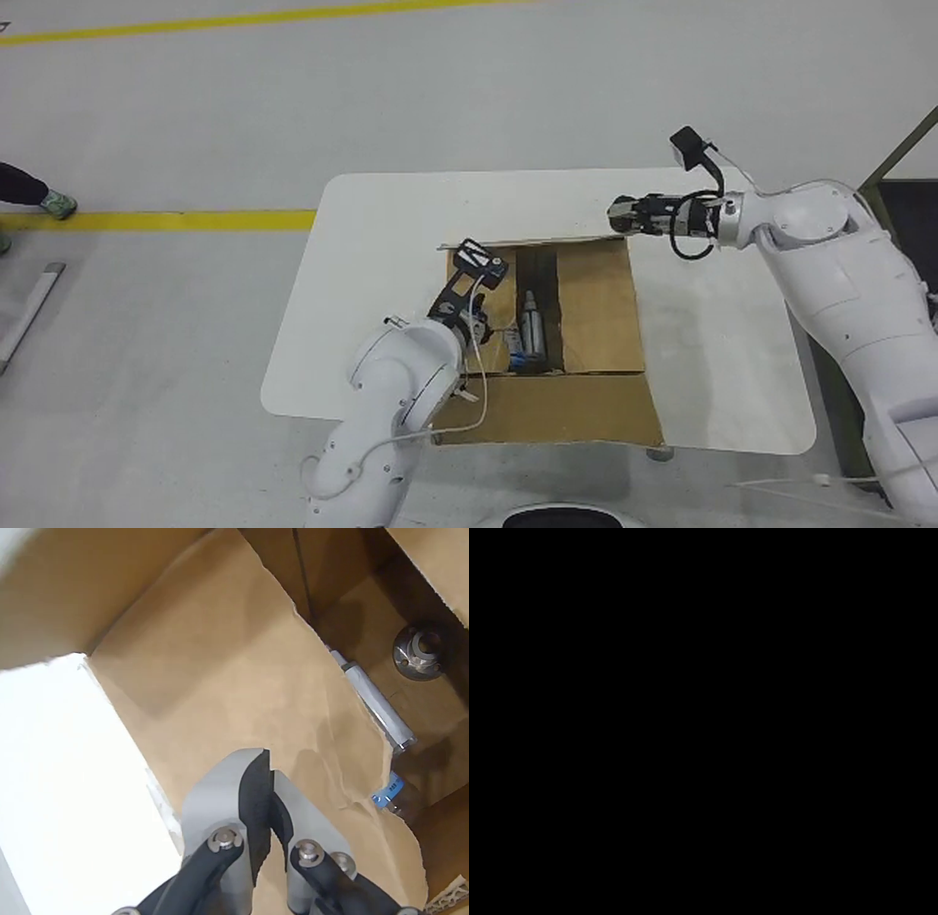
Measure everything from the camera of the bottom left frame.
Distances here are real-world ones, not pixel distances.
### Please determine how far apart the spot at column 245, row 890 and the spot at column 363, row 644 are.
It comes to 278 mm.

### What is the distance between the camera and the spot at column 235, row 587?
I'd say 173 mm.

### Figure out whether the spot at column 372, row 682 or the spot at column 170, row 584 is nearer the camera.
Looks like the spot at column 170, row 584.

### Looking at this photo, what's the depth of the spot at column 419, row 808?
Maybe 254 mm.

### Let me check the distance from the spot at column 372, row 682 to the spot at column 170, row 584.
Just about 184 mm.

### I want to know how far the spot at column 419, row 808 is from the spot at column 133, row 688.
I get 265 mm.

### Could you figure out which of the spot at column 133, row 688 and the spot at column 245, row 890 is farther away?
the spot at column 133, row 688

